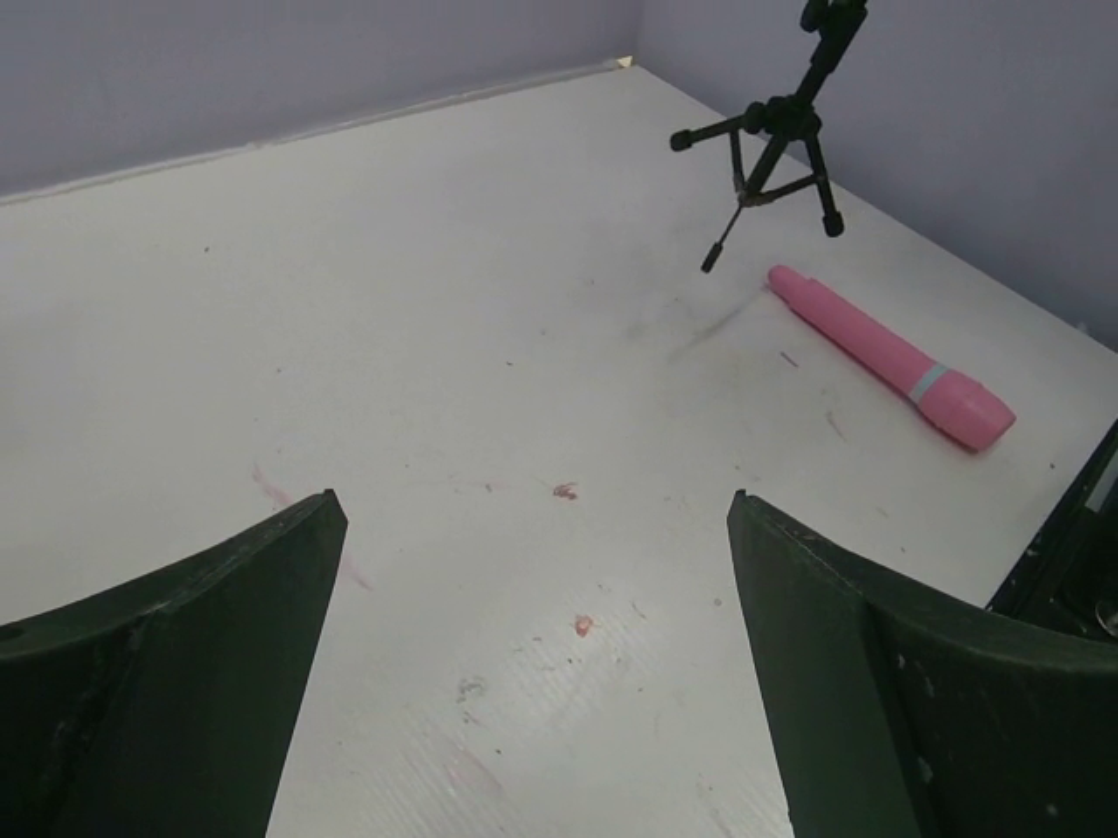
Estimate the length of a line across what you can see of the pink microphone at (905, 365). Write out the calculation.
Physical span ≈ 23.3 cm
Endpoints: (774, 267), (999, 436)
Span in the image = sqrt((999 - 774)^2 + (436 - 267)^2) = 281 px
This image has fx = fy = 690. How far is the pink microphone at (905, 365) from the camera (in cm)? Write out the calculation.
Distance = focal length * physical span / span in the image = 690 * 23.3 / 281 = 57.2 cm
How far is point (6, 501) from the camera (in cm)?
38.0
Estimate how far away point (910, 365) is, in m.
0.548
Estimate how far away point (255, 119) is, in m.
0.655
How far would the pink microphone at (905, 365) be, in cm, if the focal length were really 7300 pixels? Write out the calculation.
Distance = focal length * physical span / span in the image = 7300 * 23.3 / 281 = 605.3 cm
